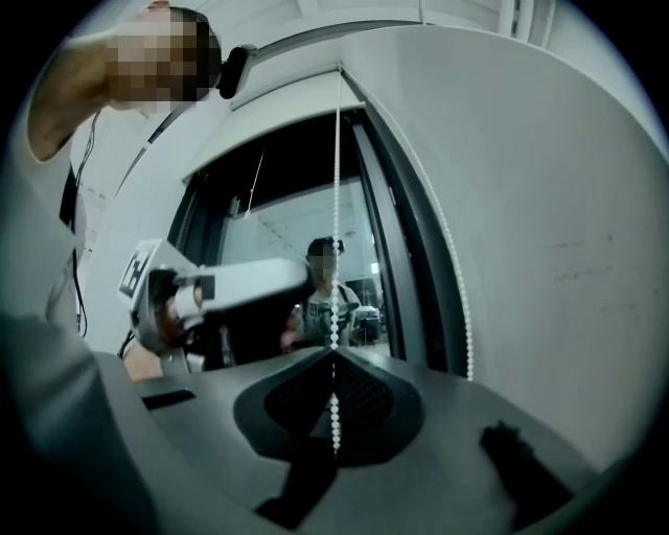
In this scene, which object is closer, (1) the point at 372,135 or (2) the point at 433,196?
(2) the point at 433,196

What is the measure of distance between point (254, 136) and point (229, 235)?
41.9 cm

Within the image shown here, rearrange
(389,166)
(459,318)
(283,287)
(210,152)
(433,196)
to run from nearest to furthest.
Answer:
(283,287)
(459,318)
(433,196)
(389,166)
(210,152)

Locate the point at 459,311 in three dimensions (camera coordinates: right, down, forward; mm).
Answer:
(162, 57, 172)

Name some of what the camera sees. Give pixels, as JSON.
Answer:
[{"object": "pale grey panel", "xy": [554, 210]}, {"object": "white plastic bead chain", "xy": [335, 210]}, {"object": "dark glass pane", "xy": [303, 230]}]

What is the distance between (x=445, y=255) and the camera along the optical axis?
195mm

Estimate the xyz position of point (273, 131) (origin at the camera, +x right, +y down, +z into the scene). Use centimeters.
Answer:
(-22.0, -48.1, 42.6)

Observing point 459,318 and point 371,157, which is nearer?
point 459,318

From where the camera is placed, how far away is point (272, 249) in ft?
1.746

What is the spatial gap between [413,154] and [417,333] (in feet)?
1.029

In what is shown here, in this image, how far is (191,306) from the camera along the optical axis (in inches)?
3.47

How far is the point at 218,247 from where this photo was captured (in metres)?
0.595

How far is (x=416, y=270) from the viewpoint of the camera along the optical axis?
9.31 inches

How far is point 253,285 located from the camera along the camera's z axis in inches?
3.92

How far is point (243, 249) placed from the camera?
0.572 meters

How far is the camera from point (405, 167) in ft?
0.824

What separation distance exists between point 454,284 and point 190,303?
0.280 m

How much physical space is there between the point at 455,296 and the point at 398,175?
0.223 metres
